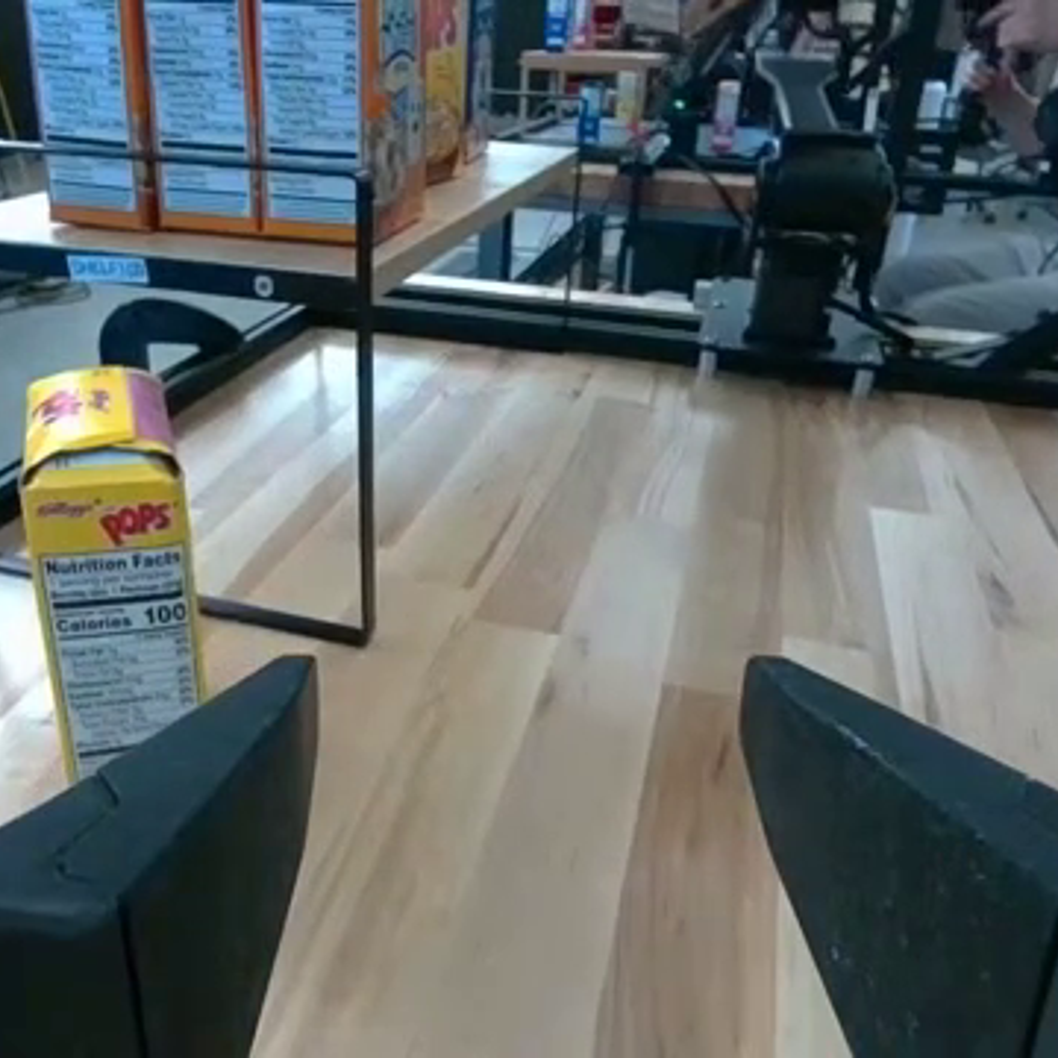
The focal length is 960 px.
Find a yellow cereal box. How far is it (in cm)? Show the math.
Pixel: (101, 495)
Endpoints: (37, 582), (190, 556)
Span in the image = √((190 − 37)² + (582 − 556)²) = 155 px
Physical span ≈ 3.9 cm
Depth = focal length × physical span / span in the image = 960 × 3.9 / 155 = 24.2 cm
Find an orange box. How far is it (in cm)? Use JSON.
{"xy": [342, 72], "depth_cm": 32.2}
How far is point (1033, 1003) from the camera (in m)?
0.061
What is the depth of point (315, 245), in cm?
34.9
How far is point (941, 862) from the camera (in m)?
0.070
